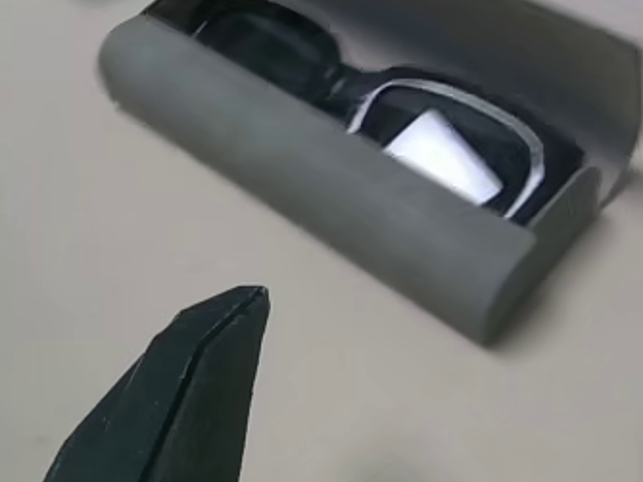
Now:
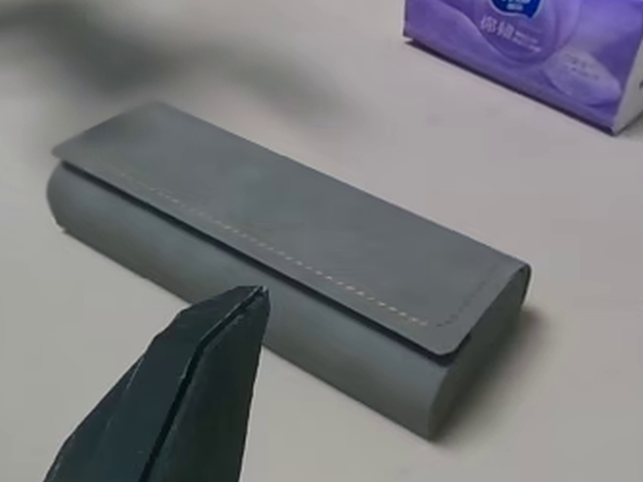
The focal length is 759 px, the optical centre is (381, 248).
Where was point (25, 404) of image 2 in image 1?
[75, 288]
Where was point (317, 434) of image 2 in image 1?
[366, 334]
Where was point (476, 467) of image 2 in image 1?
[532, 378]
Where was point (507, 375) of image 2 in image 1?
[574, 279]
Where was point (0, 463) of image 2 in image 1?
[51, 348]
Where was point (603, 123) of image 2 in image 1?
out of view
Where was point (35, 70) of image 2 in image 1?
out of view
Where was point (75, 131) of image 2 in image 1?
out of view
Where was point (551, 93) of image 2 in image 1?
out of view
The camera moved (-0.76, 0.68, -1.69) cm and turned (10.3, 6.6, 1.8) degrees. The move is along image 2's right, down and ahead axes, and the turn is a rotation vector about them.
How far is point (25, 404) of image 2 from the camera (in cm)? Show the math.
In image 1: (75, 288)
Lens distortion: small
Corrected for the turn = (75, 288) rotated by (-10.3, -6.6, -1.8) degrees = (-39, 446)
Parallax in x = -39 - 25 = -64 px
Pixels from centre = -39 - 381 = -420 px
Depth = (focal length * move right - pixels from centre * move ahead) / parallax = (759 * (-0.76) - (-420) * (-1.69)) / (-64) = (-576.84 - 709.8) / (-64) = -1286.64 / (-64) = 20.1 cm
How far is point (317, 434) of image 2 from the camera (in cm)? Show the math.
In image 1: (366, 334)
Lens distortion: small
Corrected for the turn = (366, 334) rotated by (-10.3, -6.6, -1.8) degrees = (281, 480)
Parallax in y = 480 - 434 = 46 px
Pixels from centre = 480 - 248 = 232 px
Depth = (focal length * move down - pixels from centre * move ahead) / parallax = (759 * 0.68 - 232 * (-1.69)) / 46 = (516.12 - (-392.08)) / 46 = 908.2 / 46 = 19.7 cm
